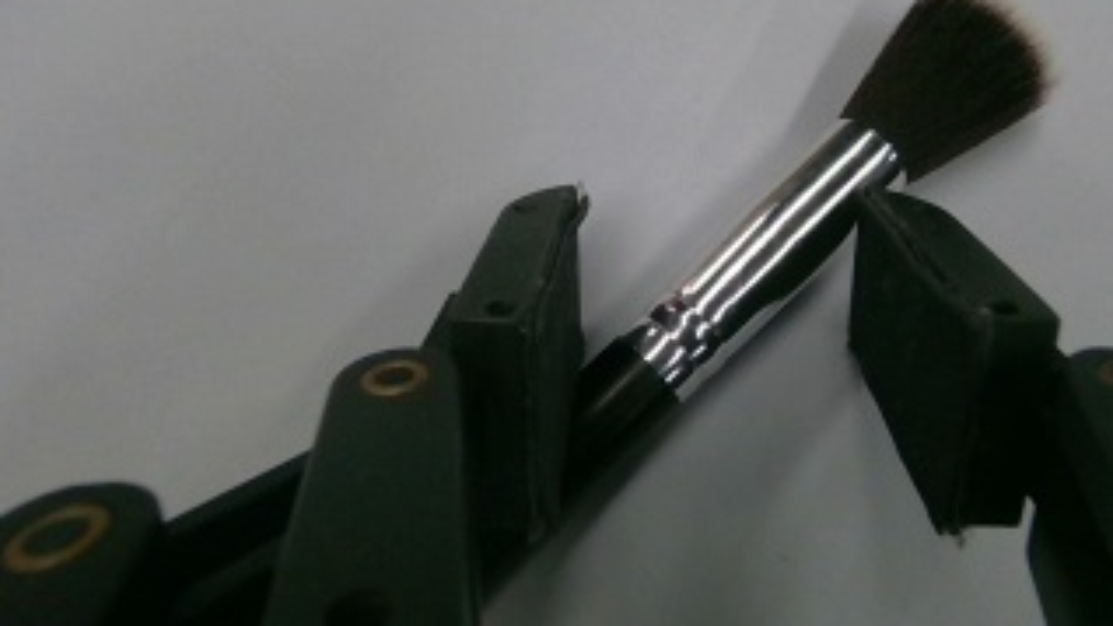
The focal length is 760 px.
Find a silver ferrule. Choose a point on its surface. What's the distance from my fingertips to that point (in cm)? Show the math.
Where the fingertips would meet: pixel (706, 255), depth ≈ 11.4 cm
Silver ferrule: pixel (750, 274), depth ≈ 9.6 cm
Ahead = object depth - fingertip depth = 9.6 - 11.4 = -1.8 cm
Right of the fingertips ≈ 0.4 cm
Down from the fingertips ≈ 0.1 cm
Straight-line distance = sqrt(ahead^2 + right^2 + down^2) = sqrt((-1.8)^2 + 0.4^2 + 0.1^2) = 1.8 cm
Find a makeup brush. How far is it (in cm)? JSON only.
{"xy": [953, 85], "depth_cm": 9.6}
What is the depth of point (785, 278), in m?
0.093
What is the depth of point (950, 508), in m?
0.072
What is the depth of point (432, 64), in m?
0.125
